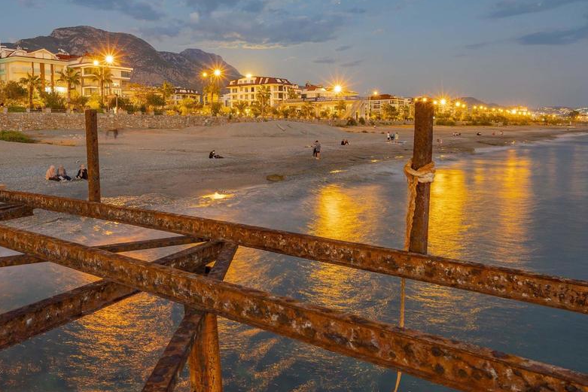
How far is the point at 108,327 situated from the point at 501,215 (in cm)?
1838

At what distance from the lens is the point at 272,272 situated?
37.5 ft

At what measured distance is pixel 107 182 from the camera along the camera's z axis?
23.0 metres

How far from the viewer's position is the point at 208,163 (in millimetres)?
33763

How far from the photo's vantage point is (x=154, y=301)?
938 cm

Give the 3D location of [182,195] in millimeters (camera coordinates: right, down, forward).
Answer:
(-5073, -49, 20849)

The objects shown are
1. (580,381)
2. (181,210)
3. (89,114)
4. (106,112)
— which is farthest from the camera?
(106,112)

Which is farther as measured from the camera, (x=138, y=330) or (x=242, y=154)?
(x=242, y=154)

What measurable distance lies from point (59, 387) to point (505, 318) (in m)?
8.26

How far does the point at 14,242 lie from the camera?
461 centimetres

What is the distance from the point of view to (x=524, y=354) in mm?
9325

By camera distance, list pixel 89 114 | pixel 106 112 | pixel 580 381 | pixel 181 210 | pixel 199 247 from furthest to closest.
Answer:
pixel 106 112 → pixel 181 210 → pixel 89 114 → pixel 199 247 → pixel 580 381

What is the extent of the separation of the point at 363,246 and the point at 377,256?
0.16 m

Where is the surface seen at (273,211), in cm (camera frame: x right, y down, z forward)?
(-91, 59, 1877)

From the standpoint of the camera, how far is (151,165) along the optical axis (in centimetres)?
3109

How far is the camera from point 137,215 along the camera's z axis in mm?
6103

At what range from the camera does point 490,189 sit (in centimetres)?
2990

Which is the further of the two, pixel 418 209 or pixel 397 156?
pixel 397 156

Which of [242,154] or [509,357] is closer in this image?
[509,357]

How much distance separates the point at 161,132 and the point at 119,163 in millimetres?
35445

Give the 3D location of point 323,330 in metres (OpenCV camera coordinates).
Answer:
(0.14, 0.73, 2.69)

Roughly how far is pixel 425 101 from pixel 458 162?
140 feet

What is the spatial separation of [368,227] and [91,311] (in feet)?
47.2
